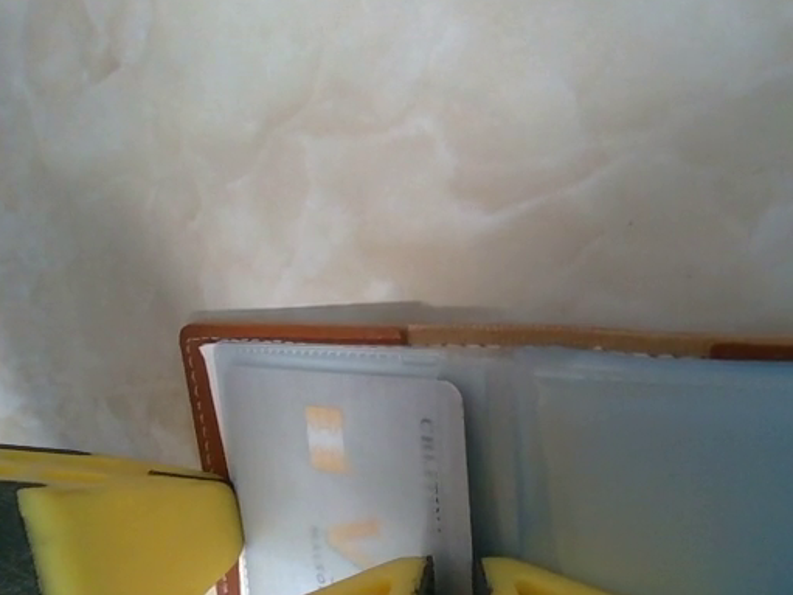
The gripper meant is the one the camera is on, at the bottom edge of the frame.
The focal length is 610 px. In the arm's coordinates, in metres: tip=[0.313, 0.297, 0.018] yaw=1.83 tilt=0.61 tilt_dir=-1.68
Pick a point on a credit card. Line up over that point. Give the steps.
Credit card: pixel (351, 474)
Where the gripper would land: (456, 586)
Error right in the picture ≈ -0.020 m
Error up in the picture ≈ 0.014 m
Picture right, in the arm's axes = (cos(yaw), sin(yaw)) = (cos(1.83), sin(1.83)) = (-0.256, 0.967)
Picture up, in the arm's axes = (-sin(yaw), cos(yaw)) = (-0.967, -0.256)
Move = error right × picture right + error up × picture up = -0.020 × (-0.256, 0.967) + 0.014 × (-0.967, -0.256) = (-0.008, -0.023) m
New position = tip + move = (0.313, 0.297) + (-0.008, -0.023) = (0.305, 0.274) m
Distance to move = √((-0.008)² + (-0.023)²) = 0.024 m
Lined up already (within 0.02 m)? 0.024 ≥ 0.02, so no
